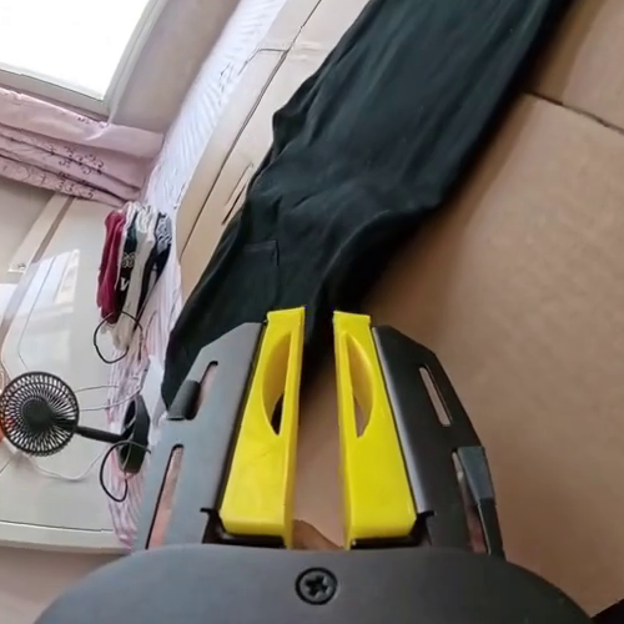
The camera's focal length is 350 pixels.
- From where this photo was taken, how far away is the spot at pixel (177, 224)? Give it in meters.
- Close to 1.080 m.
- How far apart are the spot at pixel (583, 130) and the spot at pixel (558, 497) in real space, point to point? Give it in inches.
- Estimated: 8.4 in.
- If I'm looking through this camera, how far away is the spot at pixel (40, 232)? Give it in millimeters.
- 1879 mm.
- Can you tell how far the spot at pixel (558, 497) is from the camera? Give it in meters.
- Looks like 0.136 m.
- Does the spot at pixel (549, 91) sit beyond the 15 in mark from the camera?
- No
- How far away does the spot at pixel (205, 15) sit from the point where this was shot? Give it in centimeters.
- 207.0 cm, roughly.
